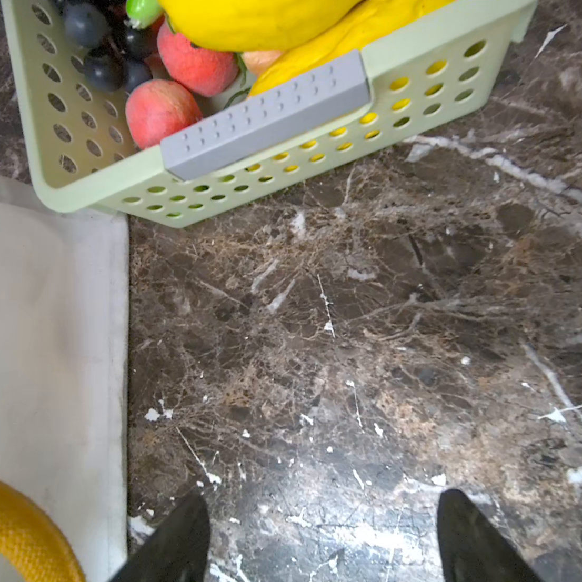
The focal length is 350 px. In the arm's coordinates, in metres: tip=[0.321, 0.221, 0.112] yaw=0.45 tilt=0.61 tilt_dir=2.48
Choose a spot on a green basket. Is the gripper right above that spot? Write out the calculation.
Green basket: at (424, 82)
Spot straight below the gripper: (376, 421)
Offset right in the image ≈ 0.029 m
Offset up in the image ≈ 0.139 m
Image right, in the arm's axes = (cos(yaw), sin(yaw)) = (cos(0.45), sin(0.45)) = (0.900, 0.435)
Image up, in the arm's axes = (-sin(yaw), cos(yaw)) = (-0.435, 0.900)
Move = offset right × image right + offset up × image up = 0.029 × (0.900, 0.435) + 0.139 × (-0.435, 0.900) = (-0.034, 0.138) m
Target = tip + move = (0.321, 0.221) + (-0.034, 0.138) = (0.287, 0.359) m
Length of the move = √((-0.034)² + 0.138²) = 0.142 m
Lined up (within 0.02 m)? 0.142 ≥ 0.02, so no
